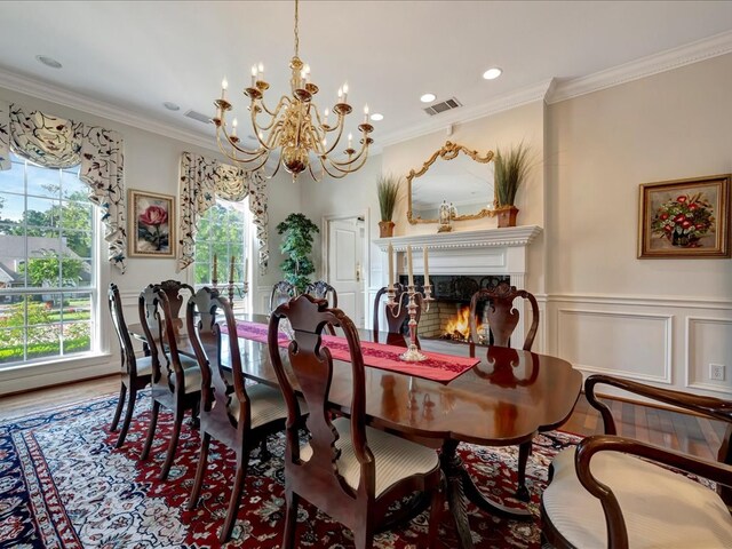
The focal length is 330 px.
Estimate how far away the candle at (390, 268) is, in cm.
158.3
